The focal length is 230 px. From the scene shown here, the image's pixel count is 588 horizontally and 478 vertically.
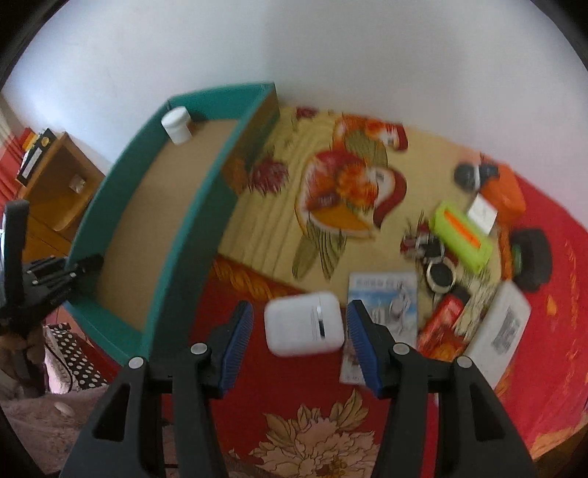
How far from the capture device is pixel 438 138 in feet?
0.74

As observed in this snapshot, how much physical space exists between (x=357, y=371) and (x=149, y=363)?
0.14 metres

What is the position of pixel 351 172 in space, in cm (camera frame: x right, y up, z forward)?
(5.4, 7.5, 21.6)

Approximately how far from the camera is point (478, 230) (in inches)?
6.28

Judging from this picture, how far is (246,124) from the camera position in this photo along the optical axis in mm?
189

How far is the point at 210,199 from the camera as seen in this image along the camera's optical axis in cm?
16.9

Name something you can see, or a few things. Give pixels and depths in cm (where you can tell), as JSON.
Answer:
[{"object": "red pack", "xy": [441, 324], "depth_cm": 13.9}, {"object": "white earbud case", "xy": [304, 324]}, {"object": "white box", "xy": [500, 331]}, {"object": "green case", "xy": [461, 232], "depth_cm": 16.0}, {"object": "orange box", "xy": [504, 193]}, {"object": "booklet", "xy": [382, 305], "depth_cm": 15.6}]

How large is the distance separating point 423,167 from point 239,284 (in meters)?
0.23

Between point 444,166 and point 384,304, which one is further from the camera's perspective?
point 444,166

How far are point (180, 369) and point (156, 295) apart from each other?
9.2 centimetres

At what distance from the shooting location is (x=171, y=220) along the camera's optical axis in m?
0.22

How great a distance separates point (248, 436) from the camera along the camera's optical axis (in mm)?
131

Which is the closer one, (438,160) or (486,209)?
(486,209)

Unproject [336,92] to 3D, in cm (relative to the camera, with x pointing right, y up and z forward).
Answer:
(5.0, 19.7, 23.5)

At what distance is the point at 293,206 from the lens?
20.7cm

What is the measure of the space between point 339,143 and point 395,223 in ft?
0.37

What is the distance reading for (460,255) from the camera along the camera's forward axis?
0.531 ft
